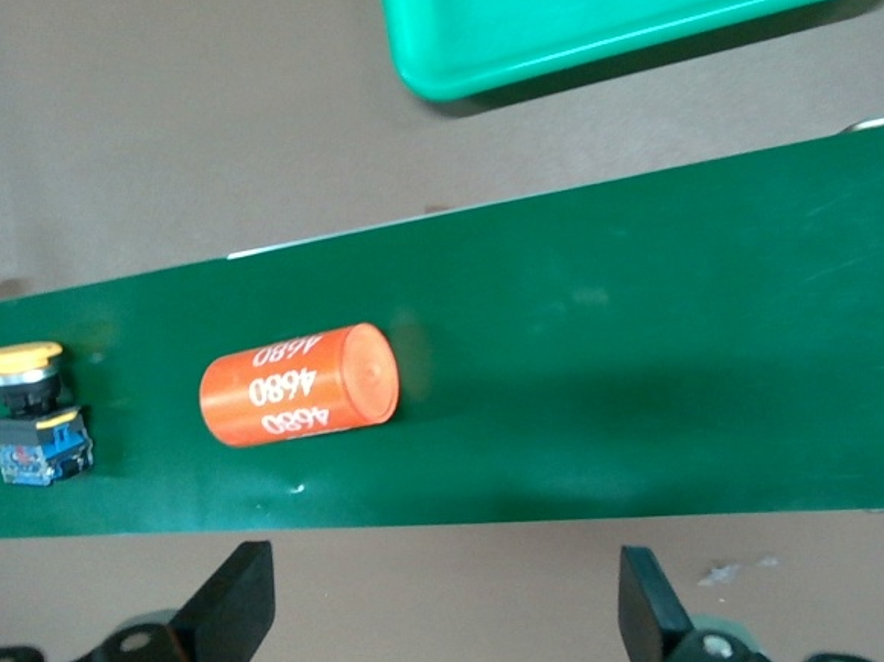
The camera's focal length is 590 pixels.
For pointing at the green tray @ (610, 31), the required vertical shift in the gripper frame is up.
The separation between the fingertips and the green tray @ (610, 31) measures 0.259 metres.
